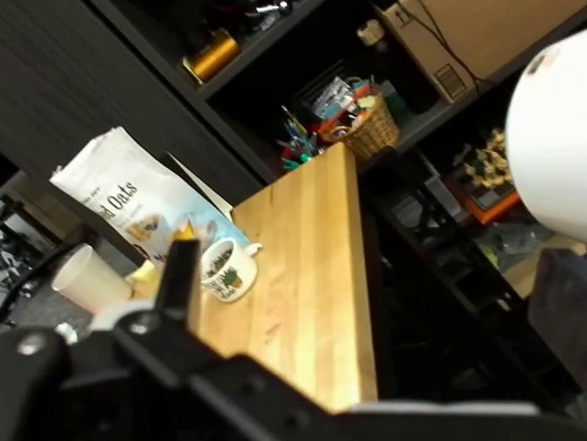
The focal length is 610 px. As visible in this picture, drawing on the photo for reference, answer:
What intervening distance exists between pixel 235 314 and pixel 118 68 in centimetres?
54.4

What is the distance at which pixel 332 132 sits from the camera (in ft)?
3.896

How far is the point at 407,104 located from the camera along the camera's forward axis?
125.3 centimetres

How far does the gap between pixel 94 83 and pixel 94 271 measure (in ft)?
1.184

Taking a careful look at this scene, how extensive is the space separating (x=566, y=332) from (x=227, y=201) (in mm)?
1132

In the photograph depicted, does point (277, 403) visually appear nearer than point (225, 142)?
Yes

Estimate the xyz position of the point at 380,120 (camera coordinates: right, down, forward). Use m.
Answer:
(0.162, -0.190, 1.154)

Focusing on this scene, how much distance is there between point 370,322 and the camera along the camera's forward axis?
2.334 feet

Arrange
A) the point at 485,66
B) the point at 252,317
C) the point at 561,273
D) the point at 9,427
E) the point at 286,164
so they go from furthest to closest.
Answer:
1. the point at 286,164
2. the point at 485,66
3. the point at 252,317
4. the point at 561,273
5. the point at 9,427

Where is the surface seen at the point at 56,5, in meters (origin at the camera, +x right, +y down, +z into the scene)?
(-0.422, -0.383, 1.048)

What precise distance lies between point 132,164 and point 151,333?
0.787 meters

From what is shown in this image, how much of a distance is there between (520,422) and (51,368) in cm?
7.5

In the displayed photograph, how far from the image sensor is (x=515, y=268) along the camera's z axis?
143.4 cm

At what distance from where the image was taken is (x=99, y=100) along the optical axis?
1153 millimetres

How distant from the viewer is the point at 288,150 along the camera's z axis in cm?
123.7

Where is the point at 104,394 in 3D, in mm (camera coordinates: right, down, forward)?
(-34, 31, 109)

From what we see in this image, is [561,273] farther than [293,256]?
No

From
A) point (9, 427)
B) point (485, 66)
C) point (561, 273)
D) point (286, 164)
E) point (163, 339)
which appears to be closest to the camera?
point (9, 427)

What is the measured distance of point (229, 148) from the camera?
3.945ft

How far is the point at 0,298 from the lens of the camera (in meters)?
3.025

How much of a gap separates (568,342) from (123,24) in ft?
3.346

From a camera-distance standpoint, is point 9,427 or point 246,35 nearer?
point 9,427

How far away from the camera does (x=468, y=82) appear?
1.140m
